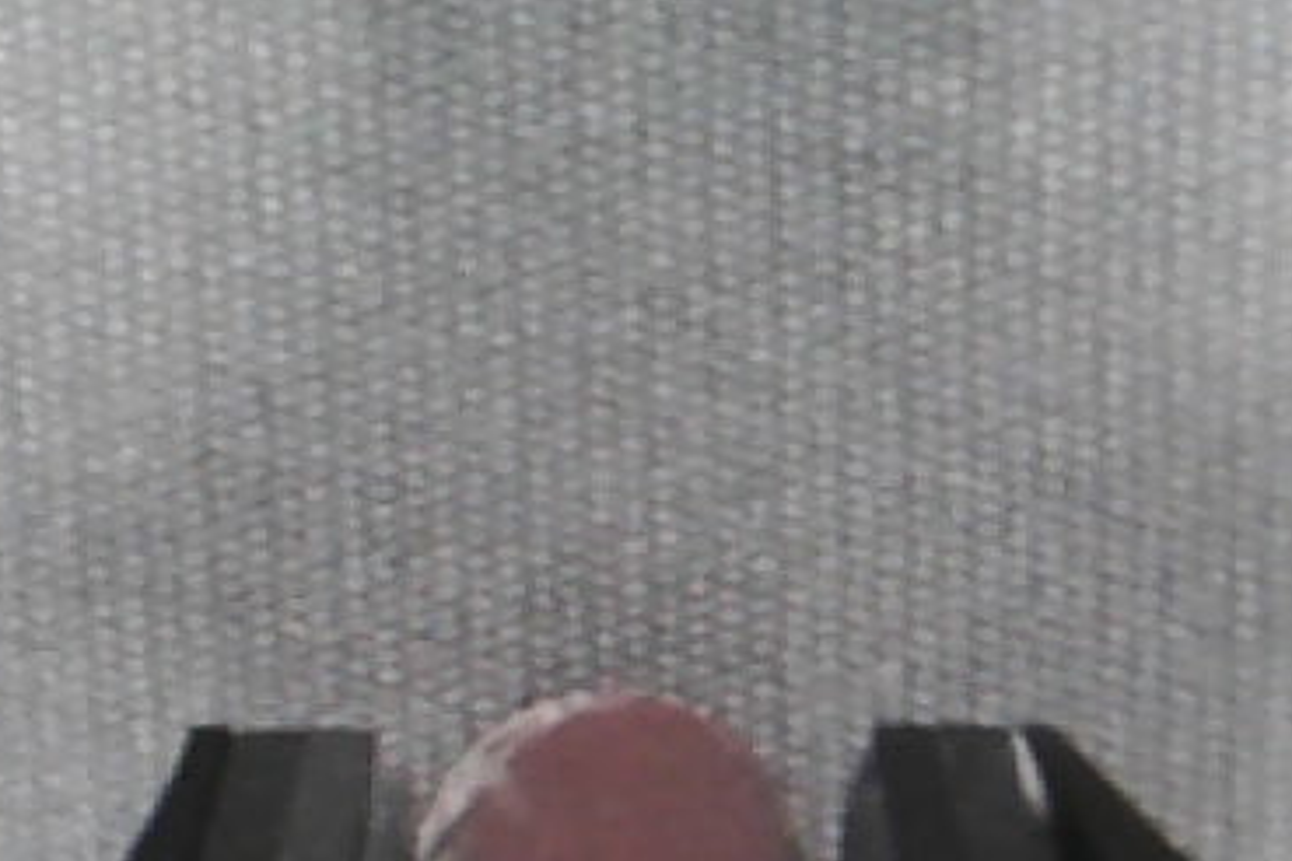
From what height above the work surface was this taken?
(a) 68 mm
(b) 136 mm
(b) 136 mm
